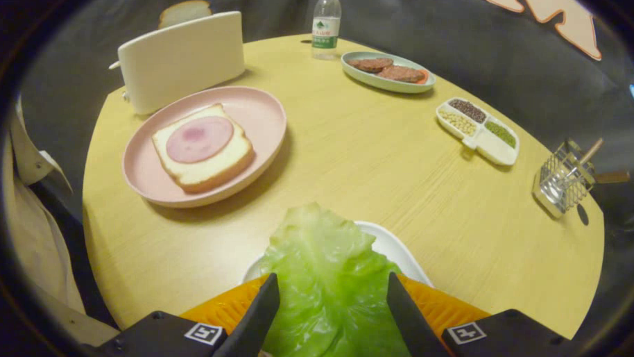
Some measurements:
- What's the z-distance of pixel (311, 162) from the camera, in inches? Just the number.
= 10.6
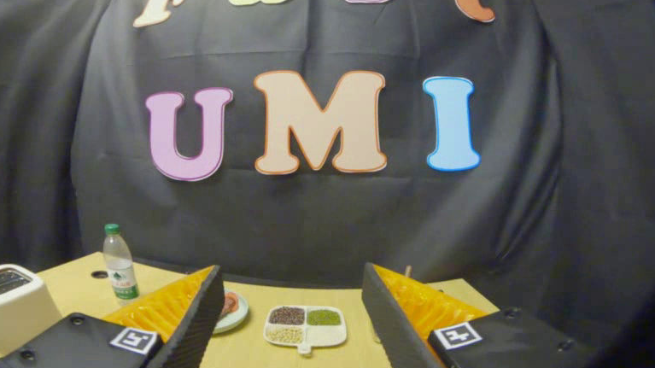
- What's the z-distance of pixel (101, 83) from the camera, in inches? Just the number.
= 27.6
